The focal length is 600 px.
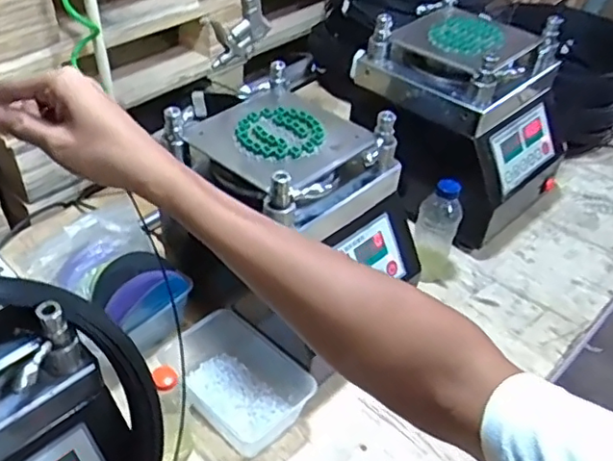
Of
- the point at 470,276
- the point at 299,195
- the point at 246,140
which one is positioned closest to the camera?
the point at 299,195

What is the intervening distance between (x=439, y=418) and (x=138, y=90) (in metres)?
1.029

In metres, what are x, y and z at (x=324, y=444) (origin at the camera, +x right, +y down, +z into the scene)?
(0.022, 0.262, 0.721)

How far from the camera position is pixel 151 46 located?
4.361ft

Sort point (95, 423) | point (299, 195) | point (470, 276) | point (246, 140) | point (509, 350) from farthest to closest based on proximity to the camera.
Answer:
point (470, 276) → point (509, 350) → point (246, 140) → point (299, 195) → point (95, 423)

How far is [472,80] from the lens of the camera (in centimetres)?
88.5

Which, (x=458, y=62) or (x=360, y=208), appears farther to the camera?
(x=458, y=62)

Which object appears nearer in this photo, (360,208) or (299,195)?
(299,195)

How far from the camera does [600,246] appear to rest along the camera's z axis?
1067mm

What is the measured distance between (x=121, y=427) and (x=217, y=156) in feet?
1.048

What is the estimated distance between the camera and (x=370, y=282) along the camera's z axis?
405 mm

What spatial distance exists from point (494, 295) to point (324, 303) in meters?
0.612

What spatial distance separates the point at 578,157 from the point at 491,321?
20.12 inches

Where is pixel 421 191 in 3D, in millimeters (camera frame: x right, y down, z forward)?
(207, -70, 1120)

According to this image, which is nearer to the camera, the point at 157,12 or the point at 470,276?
the point at 470,276

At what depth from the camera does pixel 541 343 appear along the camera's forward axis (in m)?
0.881

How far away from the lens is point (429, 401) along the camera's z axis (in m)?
0.385

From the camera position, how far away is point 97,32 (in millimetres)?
948

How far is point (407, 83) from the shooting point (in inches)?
37.78

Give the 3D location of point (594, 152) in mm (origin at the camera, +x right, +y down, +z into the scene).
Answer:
(566, -151, 1267)

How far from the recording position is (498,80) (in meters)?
0.887

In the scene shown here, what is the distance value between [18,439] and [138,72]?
92.0cm

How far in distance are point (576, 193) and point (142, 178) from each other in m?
0.994
